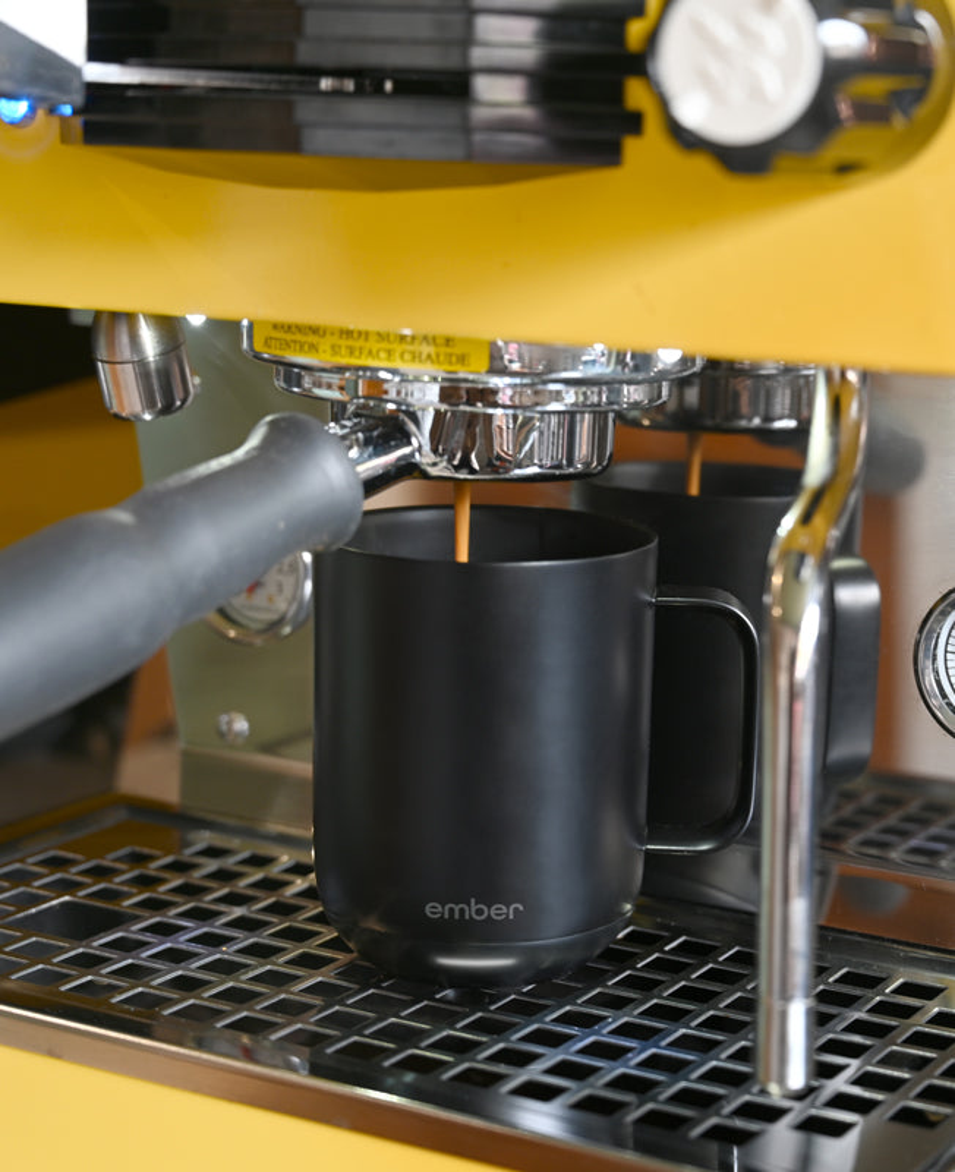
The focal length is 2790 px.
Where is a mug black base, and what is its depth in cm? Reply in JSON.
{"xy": [479, 957], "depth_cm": 65.6}
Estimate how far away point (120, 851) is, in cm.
76.7
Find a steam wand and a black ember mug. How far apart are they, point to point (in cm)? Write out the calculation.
Steam wand: at (799, 727), depth ≈ 55.1 cm
Black ember mug: at (495, 740), depth ≈ 64.0 cm
Offset in the image plane ≈ 6.0 cm
Depth offset = 64.0 - 55.1 = 8.9 cm
Total distance = √(offset in the image plane² + depth offset²) = √(6.0² + 8.9²) = 10.7 cm
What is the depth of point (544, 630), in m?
0.64
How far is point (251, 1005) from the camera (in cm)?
66.1
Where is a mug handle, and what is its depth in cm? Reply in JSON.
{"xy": [749, 727], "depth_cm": 66.1}
